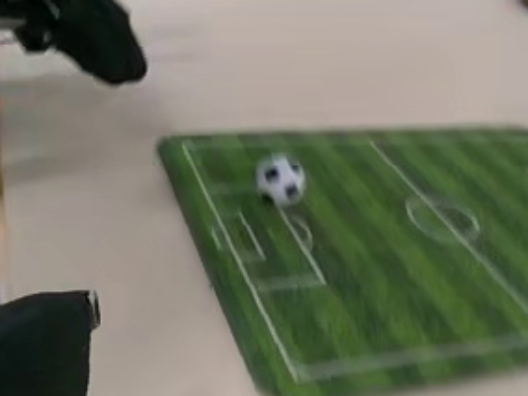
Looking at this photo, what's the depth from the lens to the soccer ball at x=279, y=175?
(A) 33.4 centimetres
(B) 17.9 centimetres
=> A
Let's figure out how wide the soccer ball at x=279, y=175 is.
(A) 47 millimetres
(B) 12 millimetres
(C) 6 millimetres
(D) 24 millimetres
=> D
